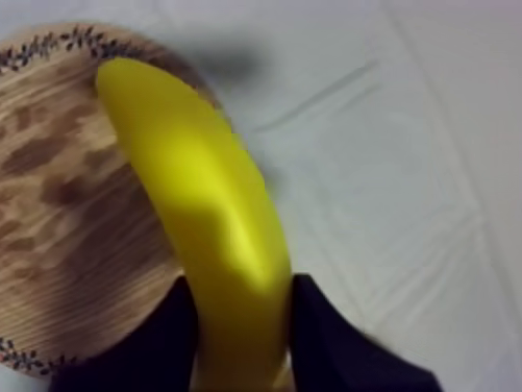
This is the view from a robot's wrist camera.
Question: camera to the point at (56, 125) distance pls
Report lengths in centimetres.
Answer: 29.5cm

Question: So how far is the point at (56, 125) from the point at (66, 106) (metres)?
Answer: 0.018m

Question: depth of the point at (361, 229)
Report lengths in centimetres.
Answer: 38.5cm

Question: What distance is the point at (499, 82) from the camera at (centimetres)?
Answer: 35.3cm

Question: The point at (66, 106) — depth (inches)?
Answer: 11.7in

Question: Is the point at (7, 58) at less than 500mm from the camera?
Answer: Yes

